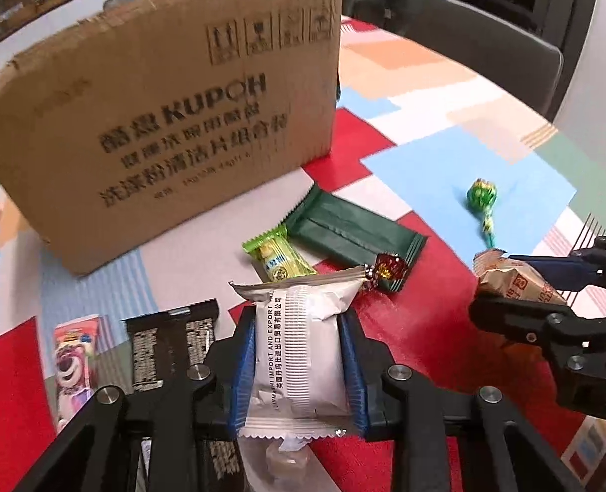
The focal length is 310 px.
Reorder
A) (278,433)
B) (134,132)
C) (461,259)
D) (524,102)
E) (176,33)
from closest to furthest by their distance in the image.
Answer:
(278,433)
(176,33)
(134,132)
(461,259)
(524,102)

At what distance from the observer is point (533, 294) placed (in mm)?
113

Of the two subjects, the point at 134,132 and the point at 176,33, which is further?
the point at 134,132

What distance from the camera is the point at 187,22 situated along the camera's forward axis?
0.113 metres

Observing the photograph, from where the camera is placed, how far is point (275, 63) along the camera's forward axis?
160 millimetres

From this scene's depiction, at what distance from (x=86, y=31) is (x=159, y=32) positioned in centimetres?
3.7

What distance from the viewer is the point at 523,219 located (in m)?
0.220

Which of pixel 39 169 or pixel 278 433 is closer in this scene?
pixel 278 433

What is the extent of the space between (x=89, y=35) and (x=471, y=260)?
0.264 meters

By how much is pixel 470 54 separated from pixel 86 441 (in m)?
0.745

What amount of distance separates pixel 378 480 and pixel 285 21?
0.833ft

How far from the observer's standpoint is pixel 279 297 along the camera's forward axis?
0.365 feet

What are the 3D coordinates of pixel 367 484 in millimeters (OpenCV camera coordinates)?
(34, 122, 120)

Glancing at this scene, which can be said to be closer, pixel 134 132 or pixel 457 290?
pixel 134 132

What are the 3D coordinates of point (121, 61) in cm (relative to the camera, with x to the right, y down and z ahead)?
(-8.7, -8.8, 10.8)

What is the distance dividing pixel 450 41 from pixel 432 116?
0.393 meters

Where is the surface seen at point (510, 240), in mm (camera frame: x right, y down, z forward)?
(167, -4, 208)

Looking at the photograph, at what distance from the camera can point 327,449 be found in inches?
5.22

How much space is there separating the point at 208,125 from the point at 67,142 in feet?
0.277

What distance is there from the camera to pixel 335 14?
0.153m

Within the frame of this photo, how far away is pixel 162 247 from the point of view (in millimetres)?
205

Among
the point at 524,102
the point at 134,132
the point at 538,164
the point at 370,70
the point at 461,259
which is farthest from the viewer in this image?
the point at 524,102

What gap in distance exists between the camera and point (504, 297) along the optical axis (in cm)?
12.1
